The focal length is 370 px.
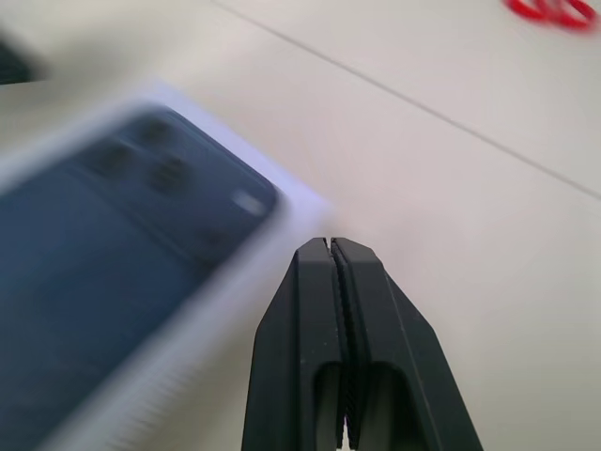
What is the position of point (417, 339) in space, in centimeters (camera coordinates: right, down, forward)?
(2.0, 1.9, 6.3)

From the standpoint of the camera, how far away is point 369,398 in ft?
0.204

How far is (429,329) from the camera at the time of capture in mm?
66

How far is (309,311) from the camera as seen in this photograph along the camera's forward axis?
2.56 inches

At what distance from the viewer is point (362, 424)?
0.065 metres

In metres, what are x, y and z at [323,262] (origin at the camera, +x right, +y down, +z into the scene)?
(0.006, 0.008, 0.077)

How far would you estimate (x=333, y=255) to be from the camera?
83 millimetres

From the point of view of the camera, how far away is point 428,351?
6.2cm

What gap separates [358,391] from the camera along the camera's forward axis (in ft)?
0.203

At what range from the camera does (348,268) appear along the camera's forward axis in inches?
2.92

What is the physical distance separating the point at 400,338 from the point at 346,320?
10 millimetres

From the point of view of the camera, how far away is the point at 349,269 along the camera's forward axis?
74mm

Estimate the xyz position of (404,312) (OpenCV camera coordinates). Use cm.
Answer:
(1.9, 1.6, 6.7)
